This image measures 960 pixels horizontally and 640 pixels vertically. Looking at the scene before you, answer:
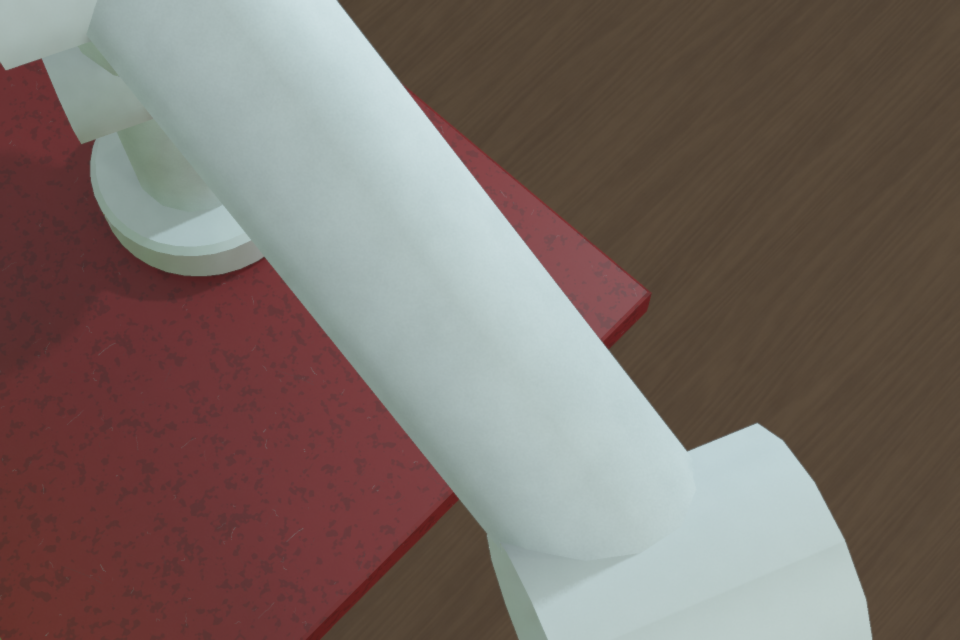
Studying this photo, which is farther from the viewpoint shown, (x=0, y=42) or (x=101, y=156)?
(x=101, y=156)

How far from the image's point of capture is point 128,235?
0.83 meters

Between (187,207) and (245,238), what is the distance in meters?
0.04

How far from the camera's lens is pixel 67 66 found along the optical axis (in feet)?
2.21

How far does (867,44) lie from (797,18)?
0.10 metres

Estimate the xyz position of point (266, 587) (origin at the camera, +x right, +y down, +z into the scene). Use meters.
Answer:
(-0.114, 0.142, 0.786)

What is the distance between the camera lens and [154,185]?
81.3cm

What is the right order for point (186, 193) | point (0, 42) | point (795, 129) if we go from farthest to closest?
point (795, 129) > point (186, 193) > point (0, 42)

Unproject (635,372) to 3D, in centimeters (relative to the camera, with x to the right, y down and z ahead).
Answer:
(19.1, 6.5, 181.5)

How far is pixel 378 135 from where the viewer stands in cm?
46.7

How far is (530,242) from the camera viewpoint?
86.5cm

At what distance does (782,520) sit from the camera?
484 mm

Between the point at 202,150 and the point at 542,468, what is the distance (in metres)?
0.15

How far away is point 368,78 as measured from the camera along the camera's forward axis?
1.553 ft

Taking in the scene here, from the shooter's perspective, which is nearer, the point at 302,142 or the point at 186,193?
the point at 302,142

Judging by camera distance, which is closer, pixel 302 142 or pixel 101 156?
pixel 302 142

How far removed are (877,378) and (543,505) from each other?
4.632 ft

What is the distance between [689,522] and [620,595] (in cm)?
3.4

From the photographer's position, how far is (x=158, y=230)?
32.66 inches

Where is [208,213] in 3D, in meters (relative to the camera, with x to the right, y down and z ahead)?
(-0.153, -0.060, 0.834)

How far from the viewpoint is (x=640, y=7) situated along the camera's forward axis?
2.02m

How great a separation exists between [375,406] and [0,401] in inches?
8.28

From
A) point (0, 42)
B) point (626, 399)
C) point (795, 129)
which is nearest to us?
point (0, 42)
